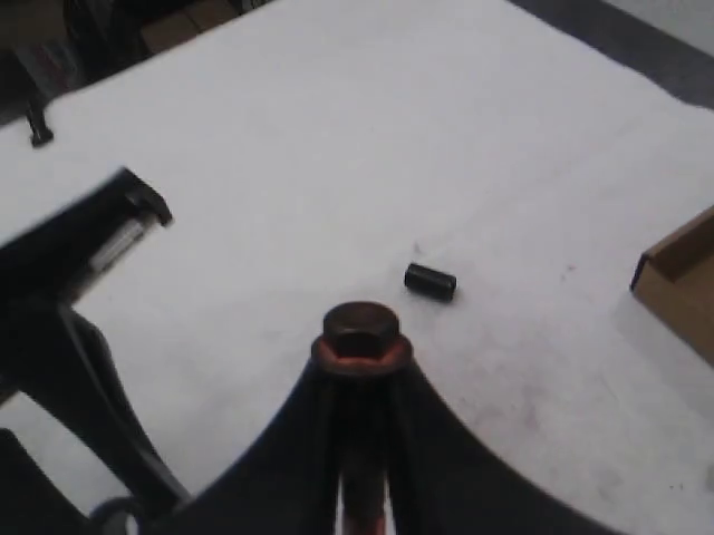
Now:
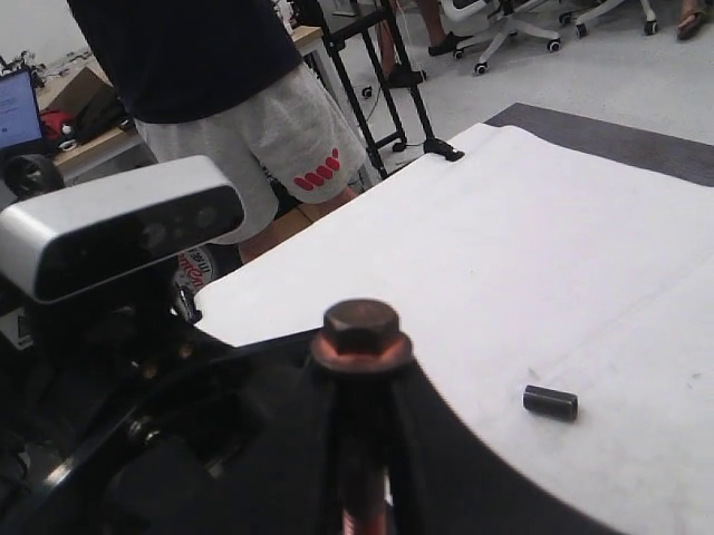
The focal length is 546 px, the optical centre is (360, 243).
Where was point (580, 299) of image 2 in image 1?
[479, 175]
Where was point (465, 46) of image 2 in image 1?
out of view
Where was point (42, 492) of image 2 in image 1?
moved
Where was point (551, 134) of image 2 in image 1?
out of view
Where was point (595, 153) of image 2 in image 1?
[524, 7]
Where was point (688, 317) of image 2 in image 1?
[579, 208]
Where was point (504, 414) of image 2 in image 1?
[384, 288]
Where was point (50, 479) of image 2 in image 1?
moved
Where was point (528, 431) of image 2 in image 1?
[404, 308]
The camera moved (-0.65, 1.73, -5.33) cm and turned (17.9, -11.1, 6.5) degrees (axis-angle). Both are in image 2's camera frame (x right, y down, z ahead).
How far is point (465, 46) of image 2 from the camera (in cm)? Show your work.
In image 1: out of view, so can't triangulate
Estimated depth ≈ 328.1 cm
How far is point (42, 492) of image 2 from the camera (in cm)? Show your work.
In image 1: it moved, so can't triangulate
Estimated depth ≈ 15.2 cm
